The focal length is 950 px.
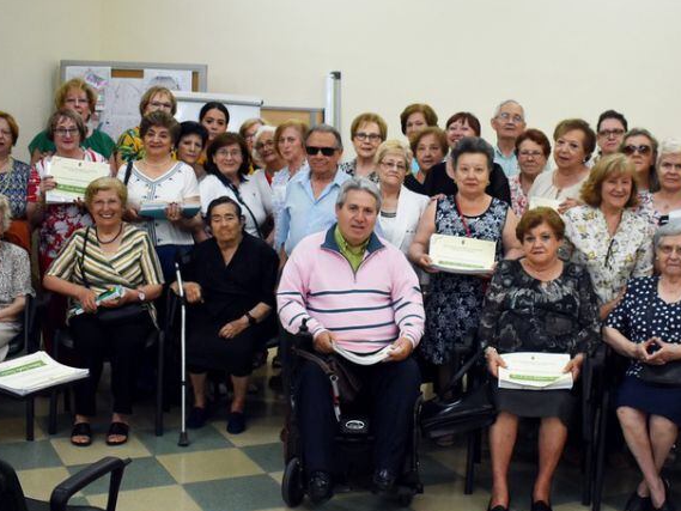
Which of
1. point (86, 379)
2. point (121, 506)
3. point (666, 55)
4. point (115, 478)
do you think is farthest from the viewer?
point (666, 55)

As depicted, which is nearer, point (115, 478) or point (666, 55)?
point (115, 478)

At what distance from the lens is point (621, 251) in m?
4.05

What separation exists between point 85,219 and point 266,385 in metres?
1.50

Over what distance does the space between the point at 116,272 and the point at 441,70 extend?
12.7ft

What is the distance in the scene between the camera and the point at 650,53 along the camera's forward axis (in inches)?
288

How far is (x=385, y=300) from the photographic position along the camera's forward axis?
13.2 ft

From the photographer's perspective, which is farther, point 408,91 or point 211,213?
point 408,91

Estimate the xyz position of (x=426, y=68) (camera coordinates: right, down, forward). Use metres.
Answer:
(0.71, -1.54, 7.77)

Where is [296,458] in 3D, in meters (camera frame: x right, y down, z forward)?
(-0.17, 0.81, 3.79)

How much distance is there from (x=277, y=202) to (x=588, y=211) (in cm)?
192

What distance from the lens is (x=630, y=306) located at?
12.7ft

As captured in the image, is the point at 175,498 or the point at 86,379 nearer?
the point at 175,498

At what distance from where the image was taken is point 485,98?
7.71 metres

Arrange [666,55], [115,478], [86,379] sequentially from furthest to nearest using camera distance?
[666,55], [86,379], [115,478]

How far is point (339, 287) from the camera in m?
4.01

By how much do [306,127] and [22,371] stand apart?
230 centimetres

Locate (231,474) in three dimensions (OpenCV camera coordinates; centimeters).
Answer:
(-48, 97, 423)

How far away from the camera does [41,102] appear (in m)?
7.90

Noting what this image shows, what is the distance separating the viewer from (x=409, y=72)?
780 cm

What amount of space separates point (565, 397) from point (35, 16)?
5694mm

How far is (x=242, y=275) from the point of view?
483 centimetres

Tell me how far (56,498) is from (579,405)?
7.84ft
